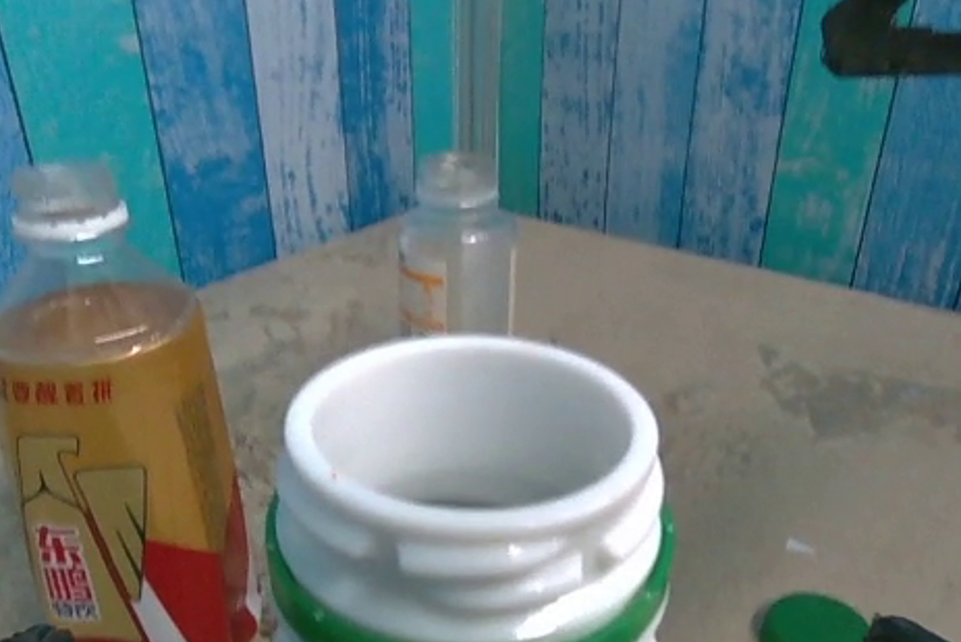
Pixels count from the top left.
**Scanning the picture left to right like English text, which would you reach first, the green cap @ 810,632 or the pale grey round plastic cap @ 453,179?
(A) the green cap
(B) the pale grey round plastic cap**
(B) the pale grey round plastic cap

**Viewed in portrait after a clockwise quarter-turn, does the green cap @ 810,632 lie toward the bottom or top?
(A) bottom
(B) top**
(A) bottom

